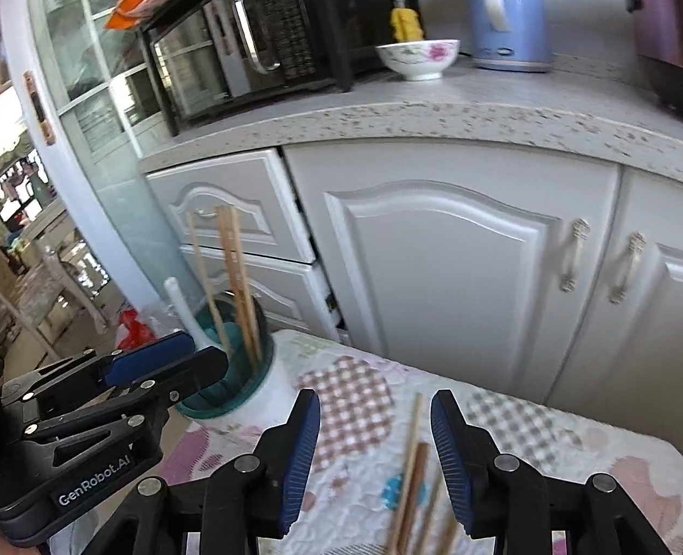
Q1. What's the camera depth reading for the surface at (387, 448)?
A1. The camera is 30.2 centimeters from the surface at (387, 448).

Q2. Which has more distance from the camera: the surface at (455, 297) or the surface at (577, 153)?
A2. The surface at (455, 297) is the more distant one.

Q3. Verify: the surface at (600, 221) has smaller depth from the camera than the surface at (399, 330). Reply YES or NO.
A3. YES

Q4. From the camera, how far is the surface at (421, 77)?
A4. 43.0 centimeters, roughly.

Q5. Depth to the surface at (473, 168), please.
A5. It's about 33.9 centimeters away.

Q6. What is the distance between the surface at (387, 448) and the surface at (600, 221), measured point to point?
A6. About 33.9 centimeters.

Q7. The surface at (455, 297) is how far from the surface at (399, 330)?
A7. Best guess: 16.9 centimeters.

